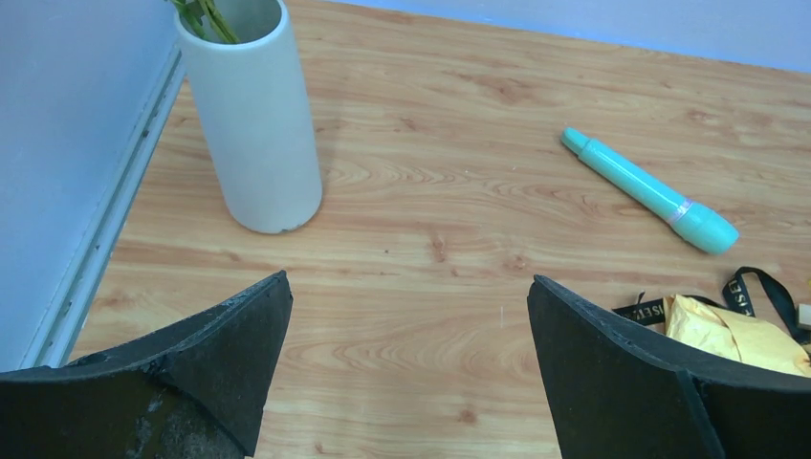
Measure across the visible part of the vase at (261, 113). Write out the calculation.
Real size: about 8.3 cm
Opposite edges: (202, 129), (308, 101)
Size in pixels = sqrt((308 - 202)^2 + (129 - 101)^2) = 110 px
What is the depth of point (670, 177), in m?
0.559
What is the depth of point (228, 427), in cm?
9.7
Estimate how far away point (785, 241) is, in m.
0.531
